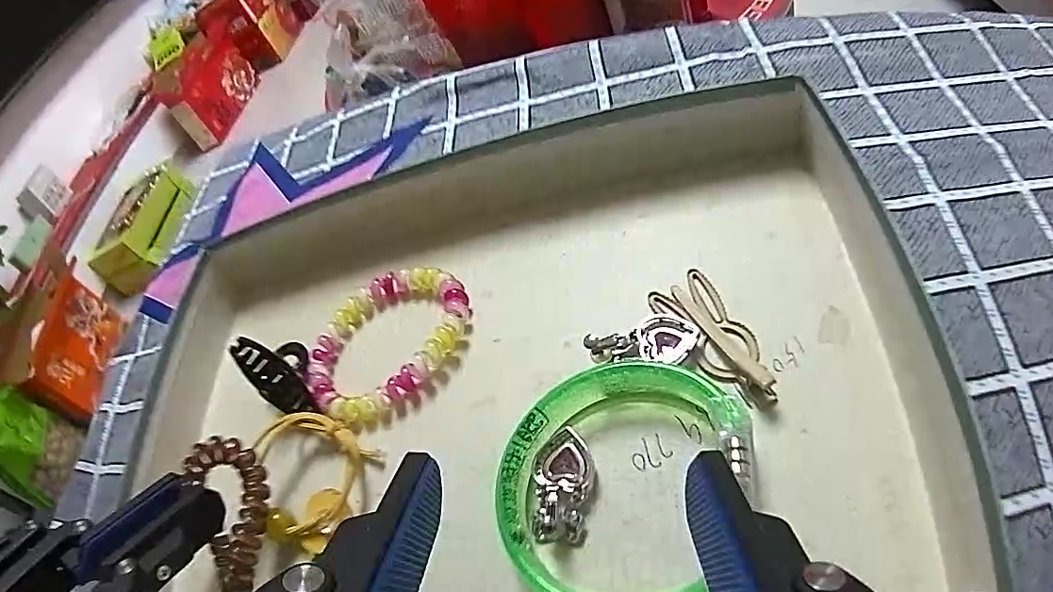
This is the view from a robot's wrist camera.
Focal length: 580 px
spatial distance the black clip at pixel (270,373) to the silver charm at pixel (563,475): 123 mm
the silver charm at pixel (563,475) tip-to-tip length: 33 mm
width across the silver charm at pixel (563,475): 18 mm
